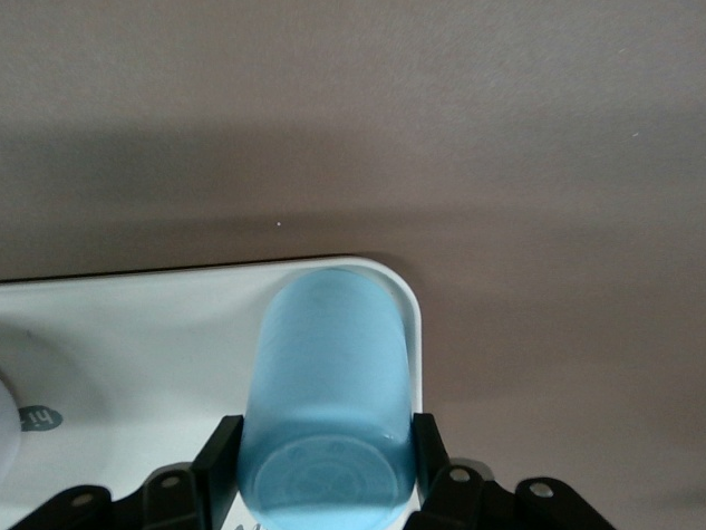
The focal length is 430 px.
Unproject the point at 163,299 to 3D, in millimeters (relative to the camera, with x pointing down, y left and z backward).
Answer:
(17, 91, -207)

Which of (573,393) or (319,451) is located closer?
(319,451)

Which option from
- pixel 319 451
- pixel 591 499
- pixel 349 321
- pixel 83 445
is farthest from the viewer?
pixel 591 499

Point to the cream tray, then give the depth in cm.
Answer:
[129,333], 21.2 cm

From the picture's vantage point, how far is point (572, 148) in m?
0.20

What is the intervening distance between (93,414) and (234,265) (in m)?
0.12

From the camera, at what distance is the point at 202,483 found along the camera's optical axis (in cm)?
11.7

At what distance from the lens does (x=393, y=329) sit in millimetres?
180

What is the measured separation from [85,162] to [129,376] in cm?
10.7

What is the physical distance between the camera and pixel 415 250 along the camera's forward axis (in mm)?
207

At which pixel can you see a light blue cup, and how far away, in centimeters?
(329, 376), 13.9 centimeters

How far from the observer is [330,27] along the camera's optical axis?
0.570 feet

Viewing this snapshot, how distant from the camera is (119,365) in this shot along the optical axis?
21.7 cm

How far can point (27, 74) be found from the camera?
0.17m

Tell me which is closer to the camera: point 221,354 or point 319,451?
point 319,451

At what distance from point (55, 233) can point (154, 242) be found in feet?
0.14

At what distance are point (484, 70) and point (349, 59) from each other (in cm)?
5.7

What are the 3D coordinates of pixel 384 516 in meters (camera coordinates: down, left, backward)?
(0.076, -0.010, -0.130)

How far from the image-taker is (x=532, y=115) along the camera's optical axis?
0.19 m
